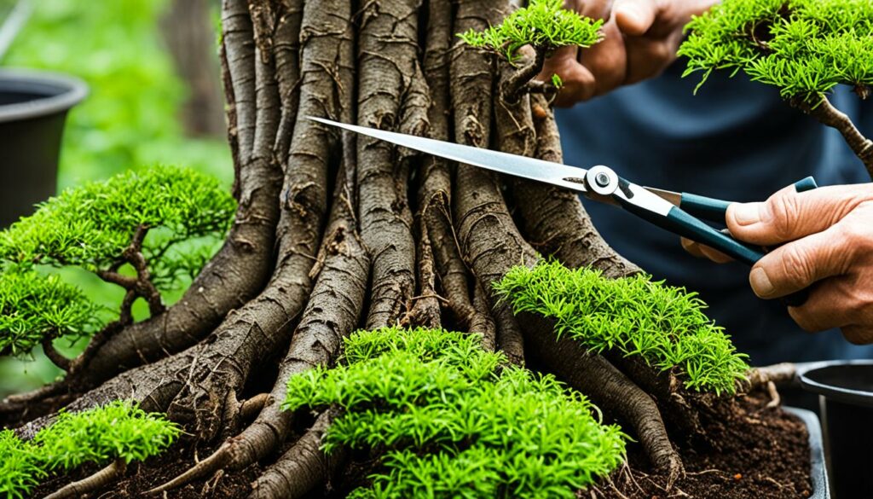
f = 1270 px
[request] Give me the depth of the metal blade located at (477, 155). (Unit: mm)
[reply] 638 millimeters.
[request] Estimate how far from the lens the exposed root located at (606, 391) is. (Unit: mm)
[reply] 613 millimeters.
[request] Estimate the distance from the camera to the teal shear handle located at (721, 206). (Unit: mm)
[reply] 632 millimeters.
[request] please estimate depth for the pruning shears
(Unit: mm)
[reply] 618 millimeters.
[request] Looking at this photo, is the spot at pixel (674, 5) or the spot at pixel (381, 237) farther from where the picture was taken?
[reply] The spot at pixel (674, 5).
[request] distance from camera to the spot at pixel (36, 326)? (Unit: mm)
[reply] 644 millimeters.
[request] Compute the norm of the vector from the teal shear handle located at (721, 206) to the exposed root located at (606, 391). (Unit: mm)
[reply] 109 millimeters.
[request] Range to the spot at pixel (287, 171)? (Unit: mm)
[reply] 671 millimeters.
